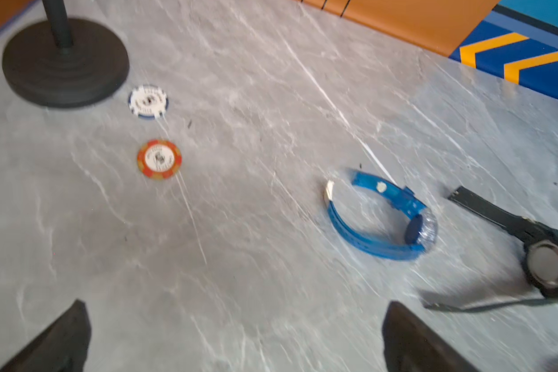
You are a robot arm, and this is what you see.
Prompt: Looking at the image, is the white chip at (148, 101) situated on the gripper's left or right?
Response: Left, I think.

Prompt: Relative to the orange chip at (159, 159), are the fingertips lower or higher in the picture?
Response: The fingertips are lower in the picture.

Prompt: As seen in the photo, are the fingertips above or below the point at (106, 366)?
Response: In the photo, the fingertips are above the point at (106, 366).

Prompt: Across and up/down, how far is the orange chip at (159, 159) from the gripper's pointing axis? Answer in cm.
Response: Move the gripper 7.4 cm to the left and 4.5 cm down.

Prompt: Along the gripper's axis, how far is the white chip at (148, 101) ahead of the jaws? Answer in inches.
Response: I'd say 9.3 in.

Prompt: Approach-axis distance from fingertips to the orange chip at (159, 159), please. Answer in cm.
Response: Something like 18.1 cm.

